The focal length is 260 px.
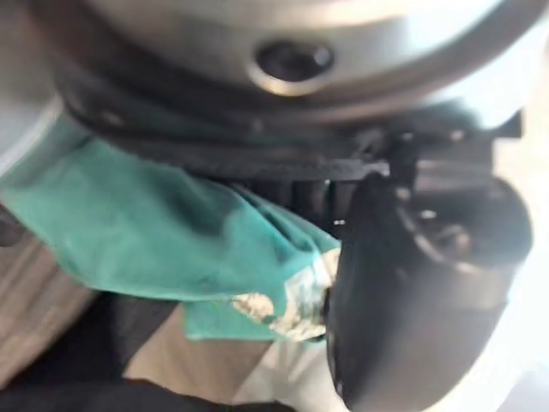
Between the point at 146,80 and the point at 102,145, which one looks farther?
the point at 102,145

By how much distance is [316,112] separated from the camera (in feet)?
0.15

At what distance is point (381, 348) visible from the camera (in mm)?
53

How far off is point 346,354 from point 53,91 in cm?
11.4

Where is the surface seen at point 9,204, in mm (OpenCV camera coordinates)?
(-98, -5, 89)

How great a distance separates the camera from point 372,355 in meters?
0.06

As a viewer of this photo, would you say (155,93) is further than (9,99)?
No

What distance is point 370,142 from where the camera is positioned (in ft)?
0.15

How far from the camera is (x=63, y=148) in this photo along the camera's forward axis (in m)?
0.09

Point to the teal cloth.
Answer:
(145, 232)

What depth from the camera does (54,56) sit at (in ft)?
0.15

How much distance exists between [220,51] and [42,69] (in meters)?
0.07

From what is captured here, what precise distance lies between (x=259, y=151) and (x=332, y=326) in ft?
0.16

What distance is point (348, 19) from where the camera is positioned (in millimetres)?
35

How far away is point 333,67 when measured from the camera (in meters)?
0.04

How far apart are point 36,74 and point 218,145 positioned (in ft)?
0.23

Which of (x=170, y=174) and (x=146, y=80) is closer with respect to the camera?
(x=146, y=80)

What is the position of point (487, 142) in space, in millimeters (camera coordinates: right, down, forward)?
(36, -14, 45)
